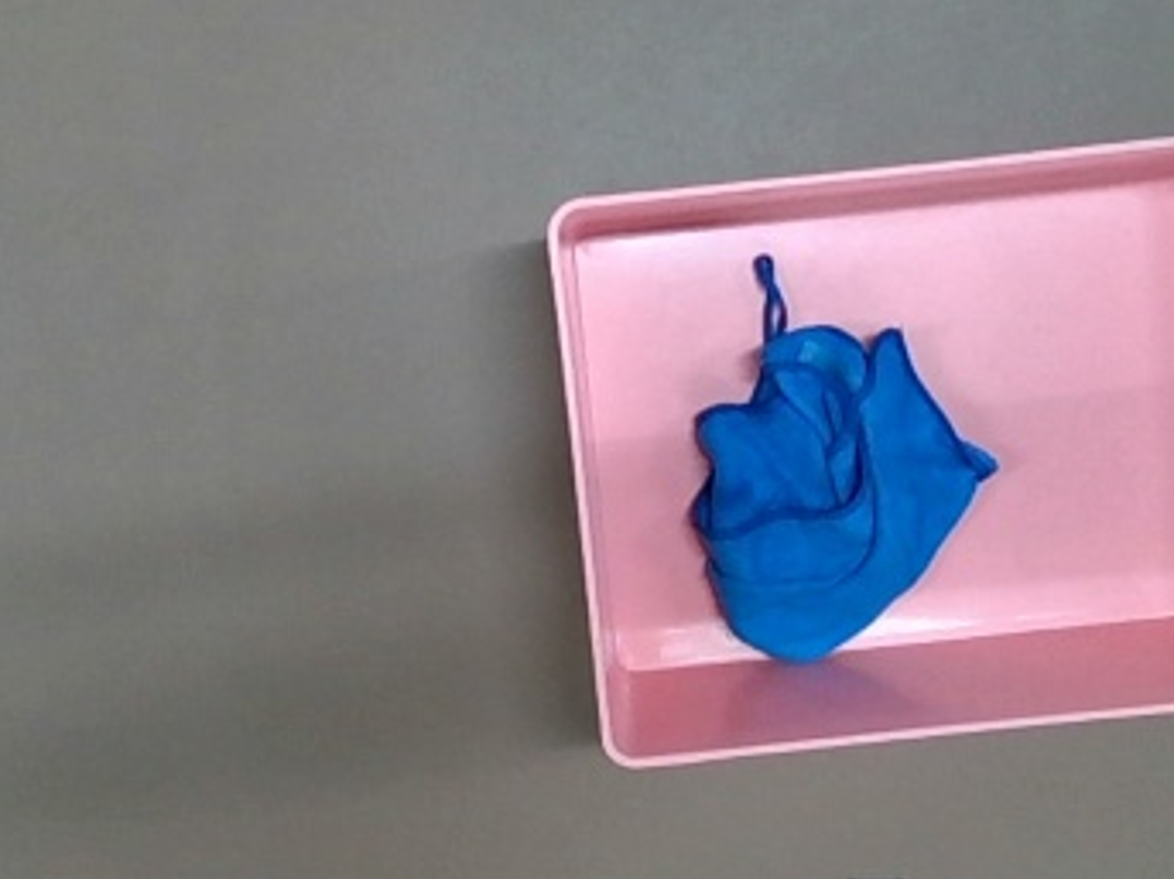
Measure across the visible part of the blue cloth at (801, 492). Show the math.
Actual size ≈ 15.8 cm
Edges: (729, 620), (895, 329)
Size in pixels = √((895 − 729)² + (620 − 329)²) = 335 px
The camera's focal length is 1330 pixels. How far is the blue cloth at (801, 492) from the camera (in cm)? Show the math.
Depth = focal length × actual size / size in pixels = 1330 × 15.8 / 335 = 62.7 cm
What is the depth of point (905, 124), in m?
0.625
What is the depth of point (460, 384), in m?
0.645
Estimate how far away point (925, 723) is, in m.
0.569
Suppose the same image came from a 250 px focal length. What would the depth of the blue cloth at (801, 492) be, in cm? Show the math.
Depth = focal length × actual size / size in pixels = 250 × 15.8 / 335 = 11.8 cm
